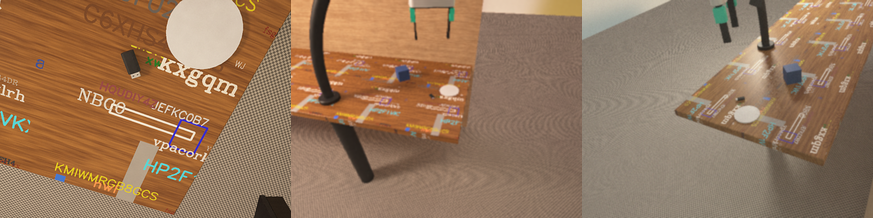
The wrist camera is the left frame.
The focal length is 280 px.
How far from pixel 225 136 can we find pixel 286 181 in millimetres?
381

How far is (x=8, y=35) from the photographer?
34.2 centimetres

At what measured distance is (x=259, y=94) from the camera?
109.2cm

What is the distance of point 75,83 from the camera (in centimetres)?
36.7

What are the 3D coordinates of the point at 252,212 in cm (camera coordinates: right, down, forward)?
(51.3, 50.0, 134.9)

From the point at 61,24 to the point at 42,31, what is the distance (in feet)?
0.084

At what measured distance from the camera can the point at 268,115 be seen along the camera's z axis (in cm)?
113.0

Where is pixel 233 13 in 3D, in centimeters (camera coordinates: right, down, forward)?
(10.2, -11.1, 32.5)

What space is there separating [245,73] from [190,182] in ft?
0.606

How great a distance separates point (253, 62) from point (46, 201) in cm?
125.2

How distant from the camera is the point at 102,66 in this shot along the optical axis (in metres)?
0.357

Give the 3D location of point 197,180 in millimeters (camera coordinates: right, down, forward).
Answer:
(236, 325, 1271)

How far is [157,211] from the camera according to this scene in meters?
1.351

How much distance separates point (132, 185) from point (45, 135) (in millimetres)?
152

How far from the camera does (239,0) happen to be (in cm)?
32.2

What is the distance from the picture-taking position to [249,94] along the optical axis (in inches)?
42.99

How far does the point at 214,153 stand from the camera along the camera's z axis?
1208 millimetres
